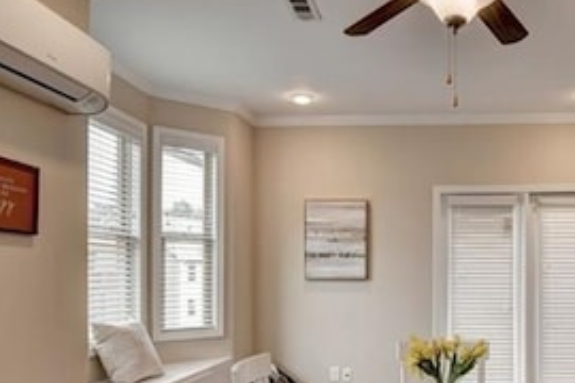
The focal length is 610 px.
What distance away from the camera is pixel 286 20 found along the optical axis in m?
3.38

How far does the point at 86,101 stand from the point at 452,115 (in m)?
3.06

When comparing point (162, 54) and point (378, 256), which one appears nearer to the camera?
point (162, 54)

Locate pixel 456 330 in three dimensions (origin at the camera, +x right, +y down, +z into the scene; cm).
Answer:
(141, 116, 485)

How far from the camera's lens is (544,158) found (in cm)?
486

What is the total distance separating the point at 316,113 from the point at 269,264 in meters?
1.31

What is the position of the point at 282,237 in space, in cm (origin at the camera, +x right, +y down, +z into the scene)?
(-1, 40, 526)

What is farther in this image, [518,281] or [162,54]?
[518,281]

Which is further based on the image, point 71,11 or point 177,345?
point 177,345

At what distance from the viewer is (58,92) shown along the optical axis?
9.01 ft

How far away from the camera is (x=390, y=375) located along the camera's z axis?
4912mm

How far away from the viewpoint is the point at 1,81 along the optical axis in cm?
256

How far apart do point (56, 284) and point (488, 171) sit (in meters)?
3.43

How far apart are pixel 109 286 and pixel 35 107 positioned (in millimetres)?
1620

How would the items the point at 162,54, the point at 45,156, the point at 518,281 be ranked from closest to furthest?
the point at 45,156 → the point at 162,54 → the point at 518,281

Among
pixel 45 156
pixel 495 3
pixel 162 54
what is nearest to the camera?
pixel 495 3

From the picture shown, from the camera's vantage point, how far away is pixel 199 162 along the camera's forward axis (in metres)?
4.90

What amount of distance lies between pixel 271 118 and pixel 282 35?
1785 millimetres

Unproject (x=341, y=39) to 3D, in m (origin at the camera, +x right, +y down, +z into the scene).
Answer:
(0.33, -0.83, 3.57)

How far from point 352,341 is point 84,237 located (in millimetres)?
2628

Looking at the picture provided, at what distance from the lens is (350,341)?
16.4 feet

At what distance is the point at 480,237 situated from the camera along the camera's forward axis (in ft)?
16.3

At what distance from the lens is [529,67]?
3798mm
